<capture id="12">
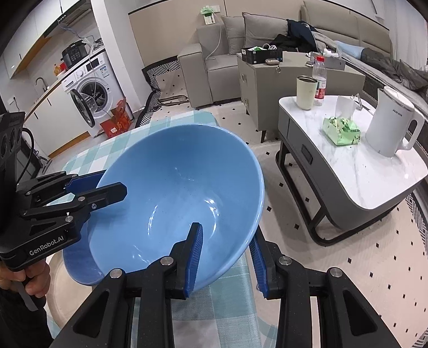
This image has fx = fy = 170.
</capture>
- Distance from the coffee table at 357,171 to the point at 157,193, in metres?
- 0.518 m
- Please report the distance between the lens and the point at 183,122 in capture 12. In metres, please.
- 0.505 m
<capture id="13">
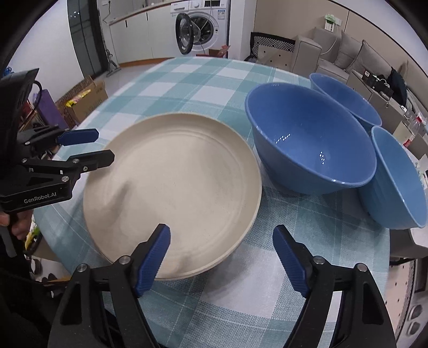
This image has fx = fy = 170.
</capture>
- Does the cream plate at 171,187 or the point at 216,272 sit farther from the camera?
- the cream plate at 171,187
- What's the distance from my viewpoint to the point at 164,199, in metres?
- 0.175 m
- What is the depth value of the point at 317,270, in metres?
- 0.061 m
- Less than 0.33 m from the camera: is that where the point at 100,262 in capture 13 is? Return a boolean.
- true
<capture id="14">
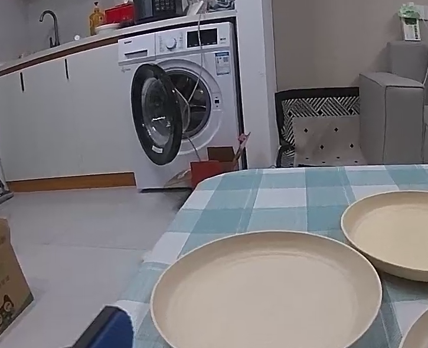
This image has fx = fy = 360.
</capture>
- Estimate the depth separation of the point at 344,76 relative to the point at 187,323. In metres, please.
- 1.804 m
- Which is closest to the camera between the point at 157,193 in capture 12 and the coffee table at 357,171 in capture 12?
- the point at 157,193 in capture 12
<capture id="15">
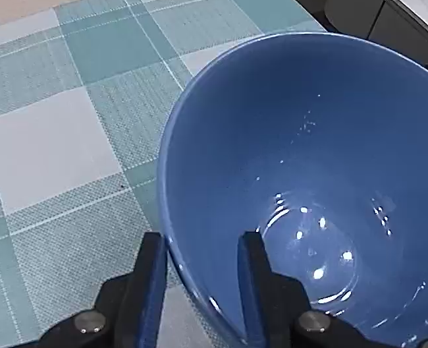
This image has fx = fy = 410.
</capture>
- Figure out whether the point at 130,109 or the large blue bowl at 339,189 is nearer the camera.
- the large blue bowl at 339,189
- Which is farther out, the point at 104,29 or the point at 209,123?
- the point at 104,29
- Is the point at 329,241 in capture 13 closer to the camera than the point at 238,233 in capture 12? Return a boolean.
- false
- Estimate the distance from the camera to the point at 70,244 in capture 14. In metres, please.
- 1.531 m
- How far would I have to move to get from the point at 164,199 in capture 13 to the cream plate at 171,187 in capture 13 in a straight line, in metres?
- 0.016 m
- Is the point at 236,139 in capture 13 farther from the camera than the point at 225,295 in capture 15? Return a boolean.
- true
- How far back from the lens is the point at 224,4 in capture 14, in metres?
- 1.732 m
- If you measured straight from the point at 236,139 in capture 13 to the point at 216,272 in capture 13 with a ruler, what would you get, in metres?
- 0.150 m
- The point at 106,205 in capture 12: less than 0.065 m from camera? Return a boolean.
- false
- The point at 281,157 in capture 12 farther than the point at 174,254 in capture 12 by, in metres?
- 0.731 m
